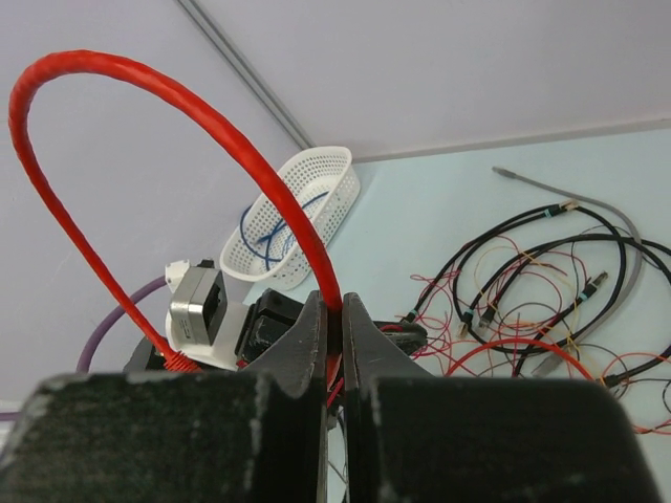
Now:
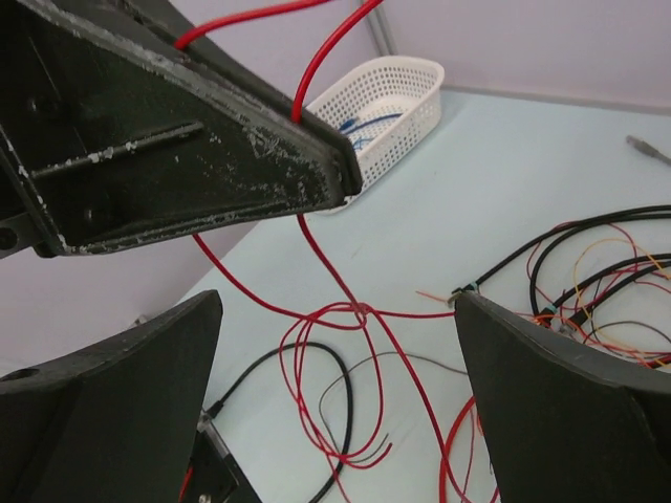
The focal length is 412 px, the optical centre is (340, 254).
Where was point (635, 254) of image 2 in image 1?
[517, 252]
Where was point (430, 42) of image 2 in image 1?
[336, 130]
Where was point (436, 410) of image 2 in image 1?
hidden
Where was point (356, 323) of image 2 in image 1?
hidden
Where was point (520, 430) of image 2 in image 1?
on the gripper
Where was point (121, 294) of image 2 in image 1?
hidden
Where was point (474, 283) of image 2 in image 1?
[413, 310]
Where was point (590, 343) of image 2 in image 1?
[501, 328]
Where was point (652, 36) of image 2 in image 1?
[482, 96]
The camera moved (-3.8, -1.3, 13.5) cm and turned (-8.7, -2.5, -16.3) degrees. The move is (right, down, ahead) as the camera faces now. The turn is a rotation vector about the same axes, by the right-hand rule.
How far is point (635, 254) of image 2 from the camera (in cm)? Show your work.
In image 1: (517, 252)
Lens distortion: small
With the camera's turn undone = (517, 252) rotated by (8.7, 2.5, 16.3) degrees = (541, 243)
Shift in x = 541 − 635 = -94 px
Pixels from centre = 541 − 340 = 201 px
Depth = (focal length × move right − pixels from centre × move ahead) ÷ shift = (412 × (-3.8) − 201 × 13.5) ÷ (-94) = (-1565.6 − 2713.5) ÷ (-94) = -4279.1 ÷ (-94) = 45.5 cm
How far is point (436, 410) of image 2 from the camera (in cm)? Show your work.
In image 1: hidden, so can't triangulate
Depth ≈ 43.5 cm
